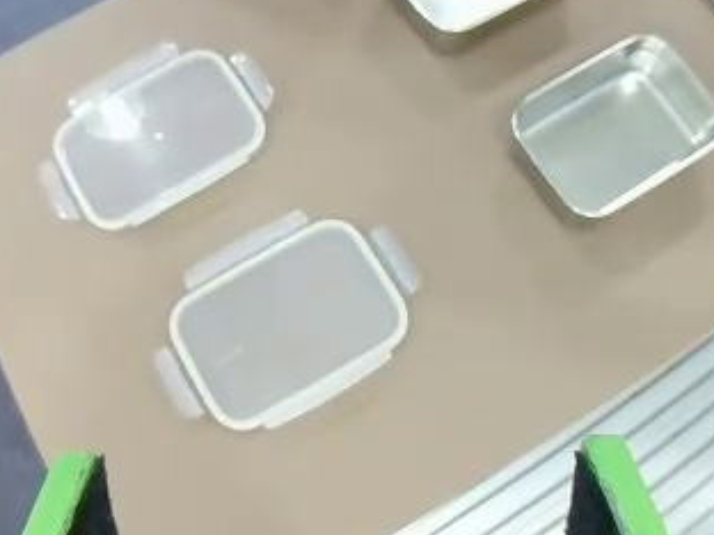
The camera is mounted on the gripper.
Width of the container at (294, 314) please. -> About 16.0 cm across.
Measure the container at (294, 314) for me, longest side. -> Approximately 23.6 cm.
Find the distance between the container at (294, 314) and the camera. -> About 71.0 cm from the camera.
